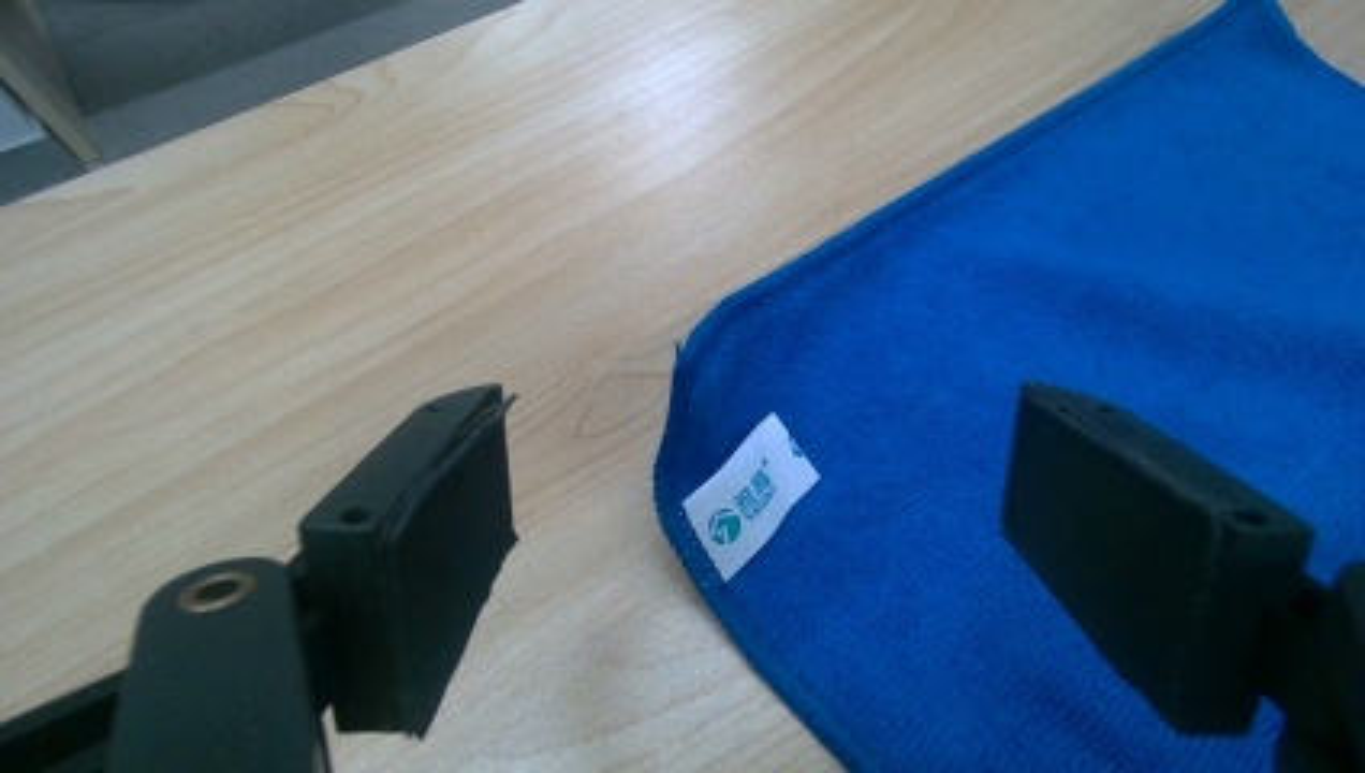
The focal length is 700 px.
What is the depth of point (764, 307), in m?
0.195
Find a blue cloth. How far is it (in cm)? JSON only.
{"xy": [1125, 262], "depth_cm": 20.4}
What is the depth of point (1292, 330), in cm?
19.1
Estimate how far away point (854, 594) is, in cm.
15.6
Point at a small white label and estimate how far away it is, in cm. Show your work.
Position in the image: (742, 504)
Opposite edges: (705, 544), (796, 448)
Span in the image = sqrt((796 - 705)^2 + (544 - 448)^2) = 132 px
Physical span: about 3.2 cm
Depth = focal length * physical span / span in the image = 700 * 3.2 / 132 = 17.0 cm
